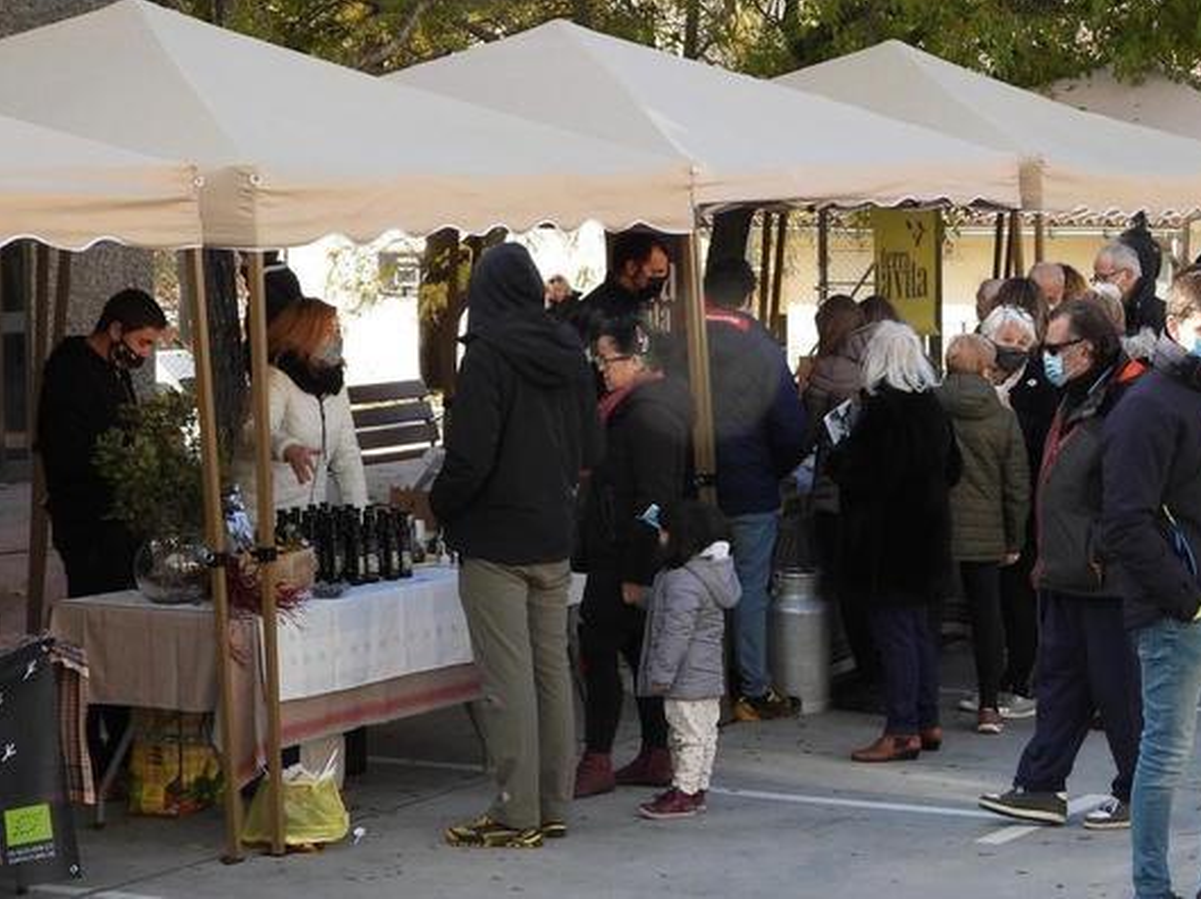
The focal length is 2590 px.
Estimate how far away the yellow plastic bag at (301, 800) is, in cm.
825.8
